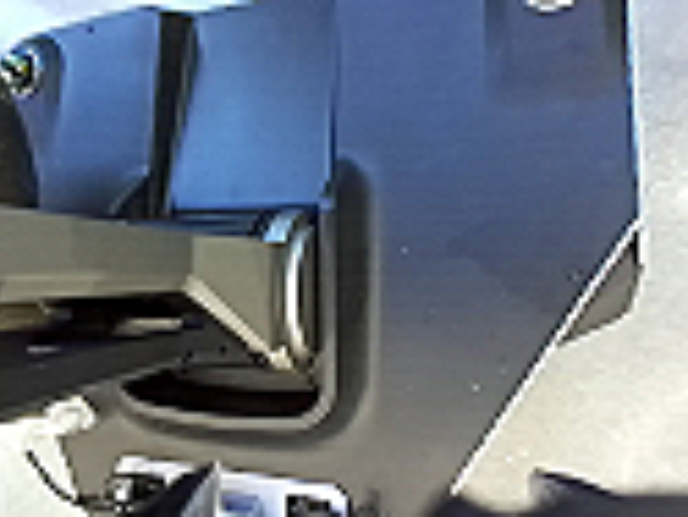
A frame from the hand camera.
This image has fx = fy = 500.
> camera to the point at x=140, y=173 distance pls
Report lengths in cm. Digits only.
47.5
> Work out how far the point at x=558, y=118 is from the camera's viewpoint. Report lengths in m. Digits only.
0.376
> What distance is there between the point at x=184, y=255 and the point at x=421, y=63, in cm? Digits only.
26.6
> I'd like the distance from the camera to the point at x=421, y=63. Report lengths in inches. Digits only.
16.0
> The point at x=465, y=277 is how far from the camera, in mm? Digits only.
375
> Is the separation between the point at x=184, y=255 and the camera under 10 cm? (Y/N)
N
